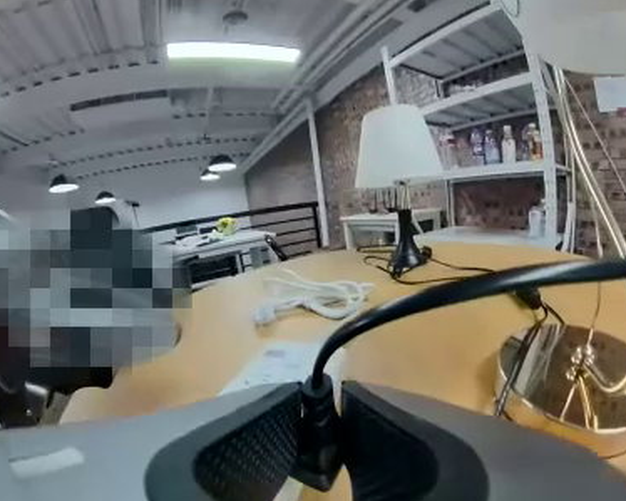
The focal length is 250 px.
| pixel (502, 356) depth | 16.7 centimetres |
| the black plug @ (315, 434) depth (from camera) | 9.4 centimetres |
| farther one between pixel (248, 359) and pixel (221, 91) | Pixel (221, 91) |
